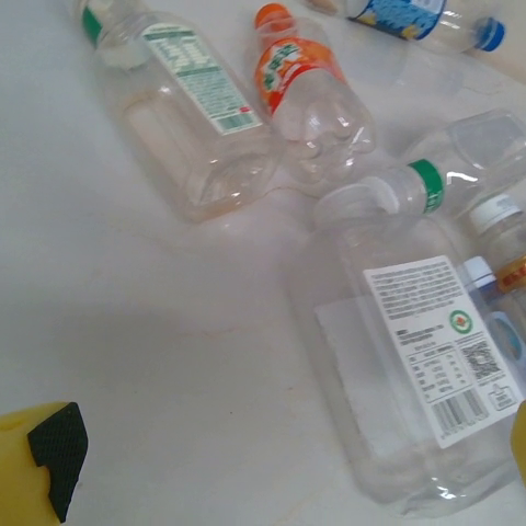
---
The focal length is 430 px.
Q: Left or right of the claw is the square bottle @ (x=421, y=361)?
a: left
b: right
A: b
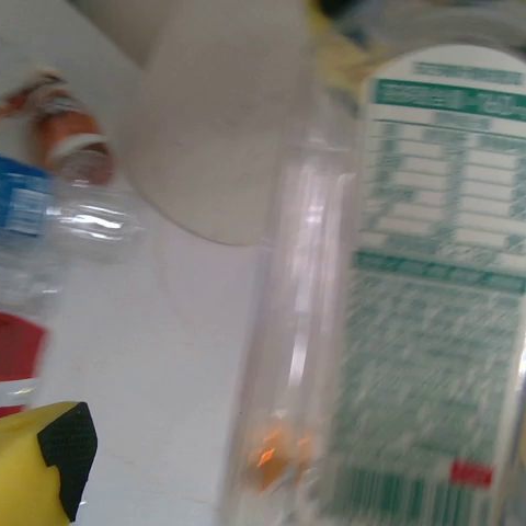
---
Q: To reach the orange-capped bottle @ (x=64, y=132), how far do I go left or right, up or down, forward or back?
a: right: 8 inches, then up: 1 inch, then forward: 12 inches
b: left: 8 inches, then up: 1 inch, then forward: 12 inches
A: b
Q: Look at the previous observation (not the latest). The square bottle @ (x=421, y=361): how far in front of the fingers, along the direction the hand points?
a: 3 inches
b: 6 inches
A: a
